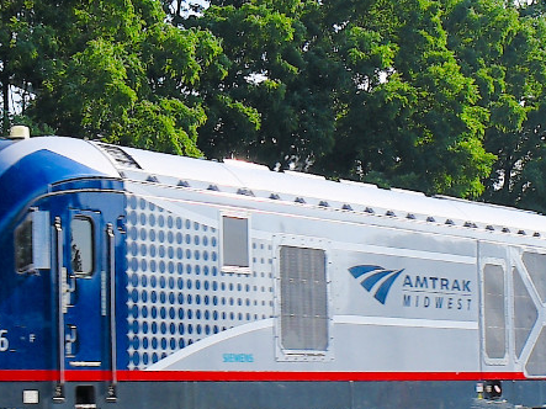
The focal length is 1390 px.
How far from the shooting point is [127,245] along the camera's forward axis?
14.0m

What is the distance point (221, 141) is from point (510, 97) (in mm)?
10793

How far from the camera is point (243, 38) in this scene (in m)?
34.5

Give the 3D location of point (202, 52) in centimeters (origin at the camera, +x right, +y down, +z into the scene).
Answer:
(-156, -338, 3107)

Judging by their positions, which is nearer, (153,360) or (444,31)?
(153,360)

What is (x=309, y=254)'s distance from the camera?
16.4 meters

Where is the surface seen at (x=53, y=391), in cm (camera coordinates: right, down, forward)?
(-209, 178, 1322)

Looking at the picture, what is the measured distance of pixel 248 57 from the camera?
115 feet

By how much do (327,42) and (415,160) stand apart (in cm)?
396

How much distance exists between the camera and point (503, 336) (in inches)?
772

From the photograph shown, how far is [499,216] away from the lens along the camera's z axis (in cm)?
2045

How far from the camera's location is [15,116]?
89.3 feet

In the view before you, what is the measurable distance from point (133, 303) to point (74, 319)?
29.8 inches

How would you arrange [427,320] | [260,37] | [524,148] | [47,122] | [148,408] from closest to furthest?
[148,408] < [427,320] < [47,122] < [260,37] < [524,148]

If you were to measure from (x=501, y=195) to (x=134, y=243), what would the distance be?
3059cm

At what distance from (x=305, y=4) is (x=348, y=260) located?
21.6 meters

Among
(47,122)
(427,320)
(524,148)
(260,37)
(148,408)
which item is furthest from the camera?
(524,148)

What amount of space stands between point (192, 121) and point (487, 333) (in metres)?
11.4

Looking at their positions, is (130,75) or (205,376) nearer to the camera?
(205,376)

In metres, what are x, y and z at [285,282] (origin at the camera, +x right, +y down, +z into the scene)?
(0.14, 0.90, 15.97)

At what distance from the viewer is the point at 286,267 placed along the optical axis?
1602 cm

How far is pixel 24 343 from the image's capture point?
1310 centimetres

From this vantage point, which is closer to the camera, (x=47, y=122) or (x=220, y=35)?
(x=47, y=122)
